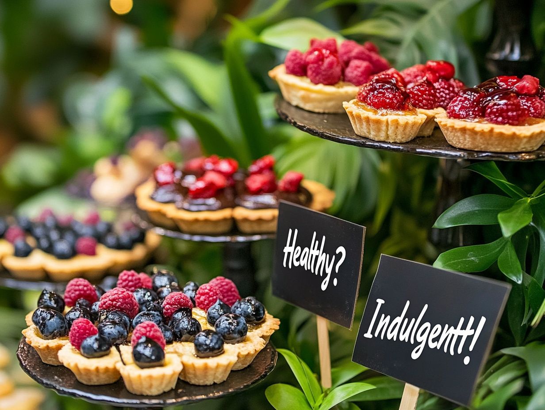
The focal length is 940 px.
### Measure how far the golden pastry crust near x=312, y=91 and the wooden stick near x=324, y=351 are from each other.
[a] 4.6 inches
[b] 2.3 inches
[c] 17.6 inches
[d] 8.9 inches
d

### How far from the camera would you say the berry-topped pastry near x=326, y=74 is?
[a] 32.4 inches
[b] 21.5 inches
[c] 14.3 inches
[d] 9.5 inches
a

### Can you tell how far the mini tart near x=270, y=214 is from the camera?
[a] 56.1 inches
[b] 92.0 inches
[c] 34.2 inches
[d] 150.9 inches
c

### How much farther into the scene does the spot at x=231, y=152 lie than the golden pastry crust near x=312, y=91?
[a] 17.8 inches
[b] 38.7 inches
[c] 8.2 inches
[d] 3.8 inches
c

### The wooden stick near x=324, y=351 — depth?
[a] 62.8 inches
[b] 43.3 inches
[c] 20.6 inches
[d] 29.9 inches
d

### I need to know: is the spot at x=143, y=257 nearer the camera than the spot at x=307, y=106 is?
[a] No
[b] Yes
a

